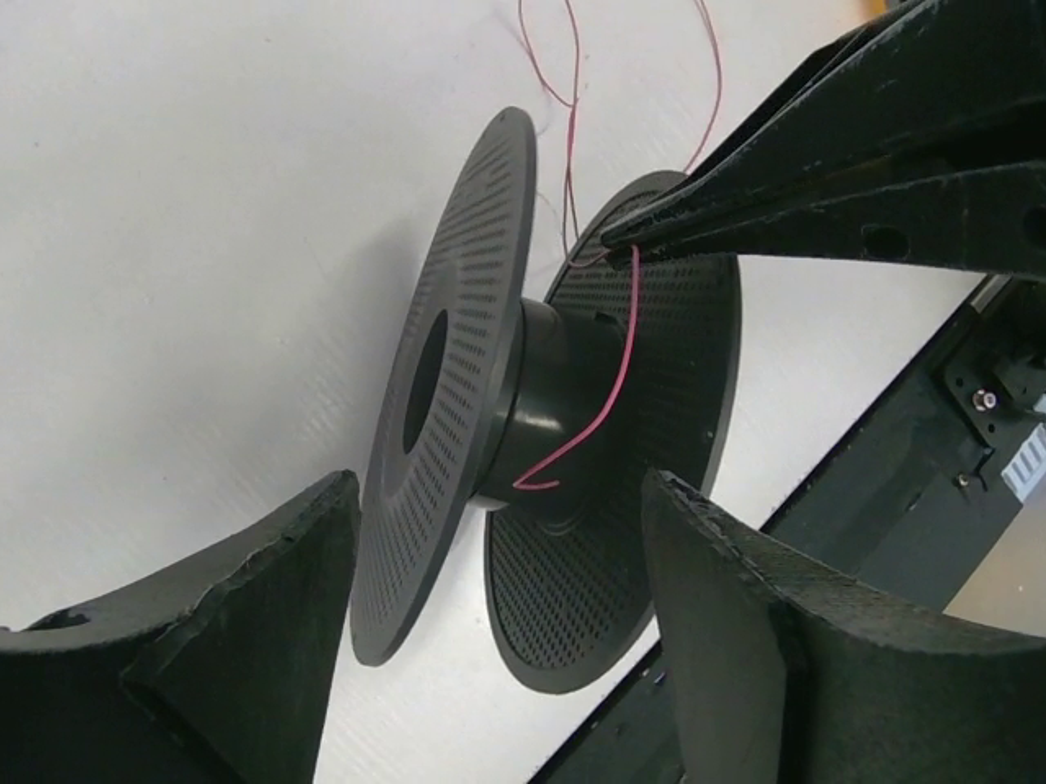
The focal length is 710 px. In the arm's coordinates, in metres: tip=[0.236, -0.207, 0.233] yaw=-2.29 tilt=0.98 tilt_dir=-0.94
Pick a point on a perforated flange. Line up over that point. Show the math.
Perforated flange: at (438, 420)
Going straight down, the gripper lands at: (481, 485)
Error right in the image ≈ -0.005 m
Error up in the image ≈ 0.016 m
Image right, in the arm's axes = (cos(yaw), sin(yaw)) = (cos(-2.29), sin(-2.29)) = (-0.659, -0.752)
Image up, in the arm's axes = (-sin(yaw), cos(yaw)) = (0.752, -0.659)
Move = error right × image right + error up × image up = -0.005 × (-0.659, -0.752) + 0.016 × (0.752, -0.659) = (0.015, -0.007) m
Goal = tip + move = (0.236, -0.207) + (0.015, -0.007) = (0.251, -0.214) m
Distance to move = √(0.015² + (-0.007)²) = 0.017 m
Lined up to begin with (within 0.02 m)? 0.017 < 0.02, so yes
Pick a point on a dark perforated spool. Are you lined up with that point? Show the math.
Dark perforated spool: at (563, 579)
Going straight down, the gripper lands at: (481, 485)
Error right in the image ≈ 0.042 m
Error up in the image ≈ -0.033 m
Image right, in the arm's axes = (cos(yaw), sin(yaw)) = (cos(-2.29), sin(-2.29)) = (-0.659, -0.752)
Image up, in the arm's axes = (-sin(yaw), cos(yaw)) = (0.752, -0.659)
Move = error right × image right + error up × image up = 0.042 × (-0.659, -0.752) + (-0.033) × (0.752, -0.659) = (-0.052, -0.010) m
Goal = tip + move = (0.236, -0.207) + (-0.052, -0.010) = (0.184, -0.217) m
Distance to move = √((-0.052)² + (-0.010)²) = 0.053 m
Lined up (within 0.02 m)? 0.053 ≥ 0.02, so no
